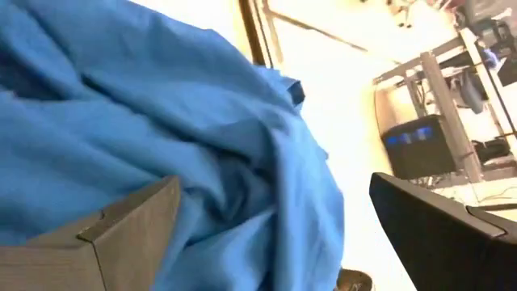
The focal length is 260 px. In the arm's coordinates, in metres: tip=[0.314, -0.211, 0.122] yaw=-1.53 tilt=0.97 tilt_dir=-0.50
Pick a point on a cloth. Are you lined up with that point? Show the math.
Cloth: pixel (139, 103)
Spot straight below the gripper: (227, 206)
Offset right in the picture ≈ -0.050 m
Offset up in the picture ≈ 0.054 m
Picture right, in the arm's axes = (cos(yaw), sin(yaw)) = (cos(-1.53), sin(-1.53)) = (0.041, -0.999)
Picture up, in the arm's axes = (-sin(yaw), cos(yaw)) = (0.999, 0.041)
Move = offset right · picture right + offset up · picture up = -0.050 · (0.041, -0.999) + 0.054 · (0.999, 0.041) = (0.052, 0.052) m
New position = tip + move = (0.314, -0.211) + (0.052, 0.052) = (0.366, -0.159) m
Length of the move = √(0.052² + 0.052²) = 0.074 m
Lined up (within 0.02 m)? 0.074 ≥ 0.02, so no
